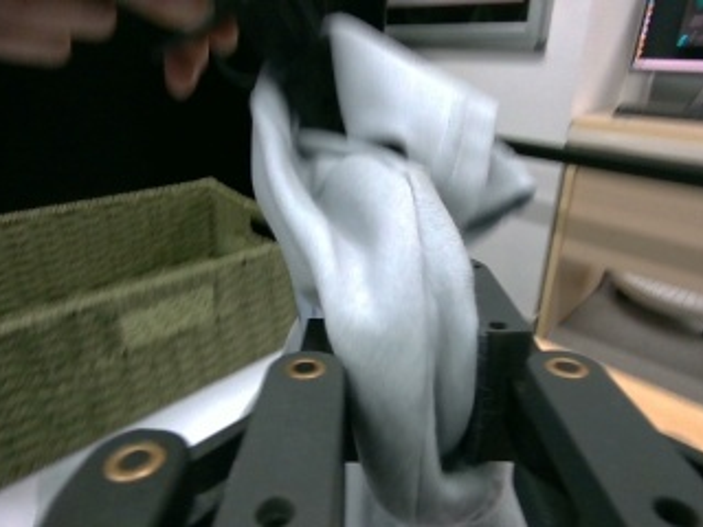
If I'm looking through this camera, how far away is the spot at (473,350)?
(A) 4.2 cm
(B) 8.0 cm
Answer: (B) 8.0 cm
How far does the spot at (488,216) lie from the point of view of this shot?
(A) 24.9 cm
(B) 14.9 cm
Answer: (B) 14.9 cm
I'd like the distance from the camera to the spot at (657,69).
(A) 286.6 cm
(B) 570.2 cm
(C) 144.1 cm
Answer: (C) 144.1 cm
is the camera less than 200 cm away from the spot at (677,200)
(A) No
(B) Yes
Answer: (B) Yes
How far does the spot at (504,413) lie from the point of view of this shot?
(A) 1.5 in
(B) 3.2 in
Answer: (B) 3.2 in
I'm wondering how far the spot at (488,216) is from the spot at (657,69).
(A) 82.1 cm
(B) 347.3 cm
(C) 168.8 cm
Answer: (C) 168.8 cm
